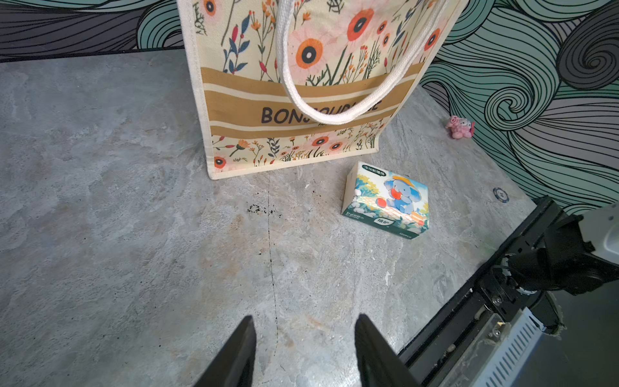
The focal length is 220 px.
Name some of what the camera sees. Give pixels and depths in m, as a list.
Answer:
- blue cartoon elephant (388, 201): 0.368 m
- bare grey stone-patterned tabletop (134, 234): 0.308 m

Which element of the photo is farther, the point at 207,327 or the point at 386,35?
the point at 207,327

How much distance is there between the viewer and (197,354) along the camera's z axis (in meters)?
0.265

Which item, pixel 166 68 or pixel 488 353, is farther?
pixel 166 68

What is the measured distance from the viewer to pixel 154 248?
1.004 feet

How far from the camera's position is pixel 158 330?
10.51 inches

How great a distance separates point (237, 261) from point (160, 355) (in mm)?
130

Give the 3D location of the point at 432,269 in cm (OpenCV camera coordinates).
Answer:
(23.4, 12.2, 39.7)

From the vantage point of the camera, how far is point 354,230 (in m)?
0.394

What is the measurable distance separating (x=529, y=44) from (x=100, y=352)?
3.232ft

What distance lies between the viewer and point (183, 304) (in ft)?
0.935

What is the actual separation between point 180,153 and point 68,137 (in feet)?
0.547

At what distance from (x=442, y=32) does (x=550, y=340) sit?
523 millimetres

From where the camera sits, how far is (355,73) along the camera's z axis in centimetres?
27.7

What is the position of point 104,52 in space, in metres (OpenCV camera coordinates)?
(-0.435, -0.296, 0.469)

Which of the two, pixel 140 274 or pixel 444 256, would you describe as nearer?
pixel 140 274

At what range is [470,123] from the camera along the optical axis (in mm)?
575

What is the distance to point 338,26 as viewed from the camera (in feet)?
0.709
